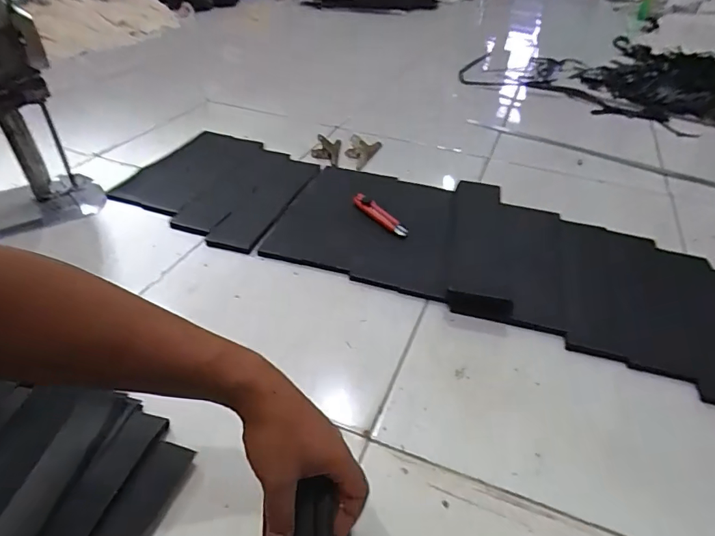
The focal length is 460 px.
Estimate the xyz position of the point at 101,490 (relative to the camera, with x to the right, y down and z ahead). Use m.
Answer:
(-0.252, 0.219, 0.460)

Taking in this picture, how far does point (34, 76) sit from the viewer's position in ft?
2.438

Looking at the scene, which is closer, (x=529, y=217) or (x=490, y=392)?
(x=490, y=392)

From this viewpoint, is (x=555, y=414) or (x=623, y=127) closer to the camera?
(x=555, y=414)

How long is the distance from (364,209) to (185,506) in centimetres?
56.9

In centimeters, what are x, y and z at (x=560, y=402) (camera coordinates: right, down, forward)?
(25.2, 16.6, 56.0)

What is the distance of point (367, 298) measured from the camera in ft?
2.303

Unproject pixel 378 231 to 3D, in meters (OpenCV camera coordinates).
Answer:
(0.041, -0.068, 0.855)

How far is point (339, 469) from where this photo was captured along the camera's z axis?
367mm

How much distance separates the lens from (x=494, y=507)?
0.463m

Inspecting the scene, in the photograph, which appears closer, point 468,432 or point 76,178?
point 468,432

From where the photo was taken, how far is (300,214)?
90.9cm

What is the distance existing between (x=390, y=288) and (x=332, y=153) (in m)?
0.467

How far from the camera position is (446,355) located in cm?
61.3

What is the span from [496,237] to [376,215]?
223 millimetres

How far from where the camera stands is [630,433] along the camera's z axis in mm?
530

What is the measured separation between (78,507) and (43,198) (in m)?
0.646

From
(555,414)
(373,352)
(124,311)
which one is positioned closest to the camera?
(124,311)

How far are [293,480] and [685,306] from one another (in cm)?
62.8

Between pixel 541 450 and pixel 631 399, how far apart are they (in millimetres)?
155

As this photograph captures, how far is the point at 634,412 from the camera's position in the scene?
0.554 metres

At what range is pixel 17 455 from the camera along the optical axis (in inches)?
19.21

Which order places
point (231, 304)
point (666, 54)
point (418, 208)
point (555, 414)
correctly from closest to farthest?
point (555, 414) < point (231, 304) < point (418, 208) < point (666, 54)
